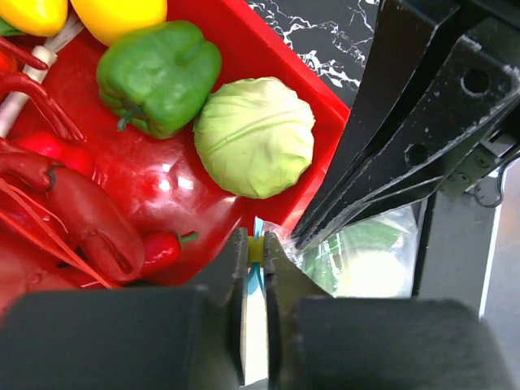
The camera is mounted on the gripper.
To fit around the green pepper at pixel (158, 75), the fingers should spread 91mm.
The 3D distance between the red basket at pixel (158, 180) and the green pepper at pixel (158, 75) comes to 99mm.
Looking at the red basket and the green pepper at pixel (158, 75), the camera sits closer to the green pepper.
